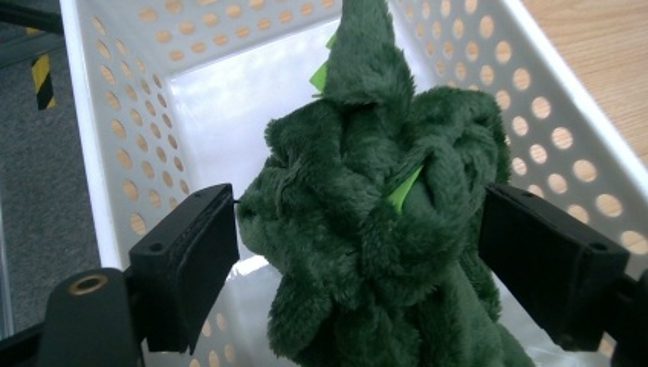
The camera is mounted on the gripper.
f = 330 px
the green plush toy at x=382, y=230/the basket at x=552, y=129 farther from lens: basket
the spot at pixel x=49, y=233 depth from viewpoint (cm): 85.2
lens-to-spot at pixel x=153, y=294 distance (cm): 6.4
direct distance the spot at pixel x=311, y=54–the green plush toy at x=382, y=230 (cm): 15.6
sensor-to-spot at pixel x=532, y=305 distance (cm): 7.7
